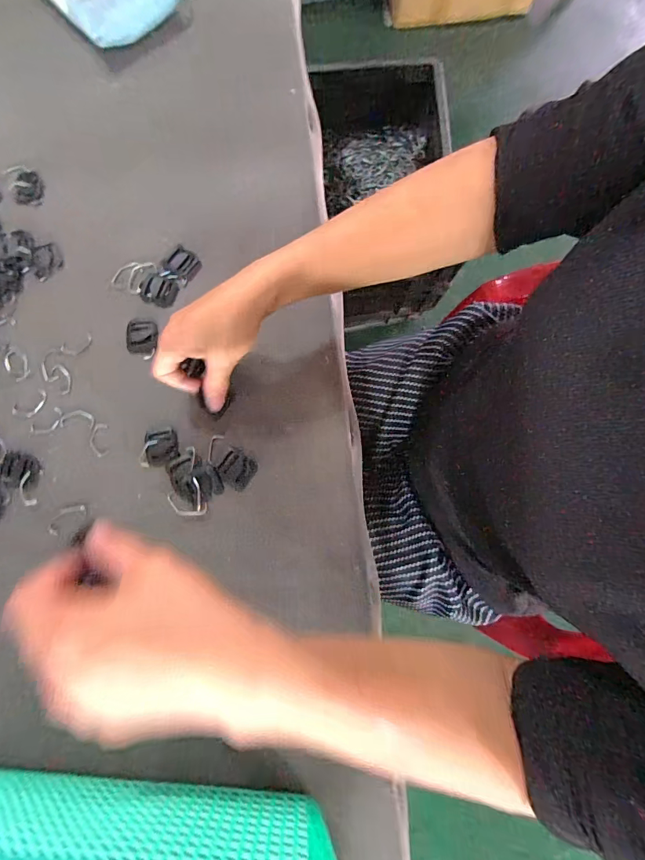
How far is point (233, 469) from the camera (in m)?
0.367
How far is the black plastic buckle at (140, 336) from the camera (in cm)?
39.7
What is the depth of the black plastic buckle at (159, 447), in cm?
37.3
